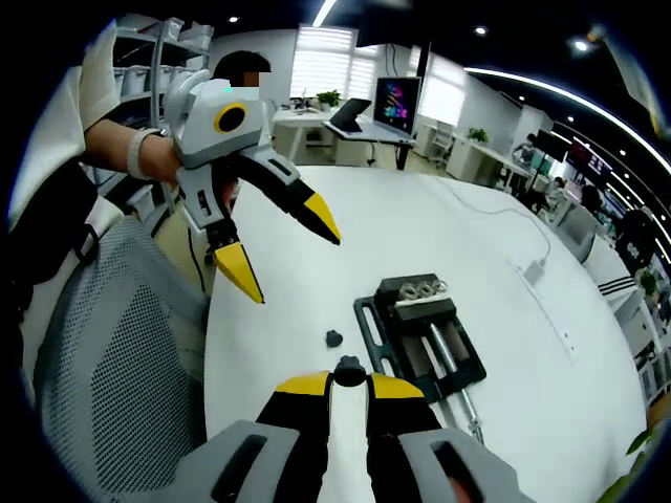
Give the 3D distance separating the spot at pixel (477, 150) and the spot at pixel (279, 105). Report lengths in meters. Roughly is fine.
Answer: 3.6 metres.
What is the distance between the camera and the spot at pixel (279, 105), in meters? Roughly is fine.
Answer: 3.1 metres.
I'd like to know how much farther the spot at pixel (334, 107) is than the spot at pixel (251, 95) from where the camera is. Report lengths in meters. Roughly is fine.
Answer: 2.6 metres.
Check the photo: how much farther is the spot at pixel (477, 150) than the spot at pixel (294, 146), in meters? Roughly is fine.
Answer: 1.2 metres.
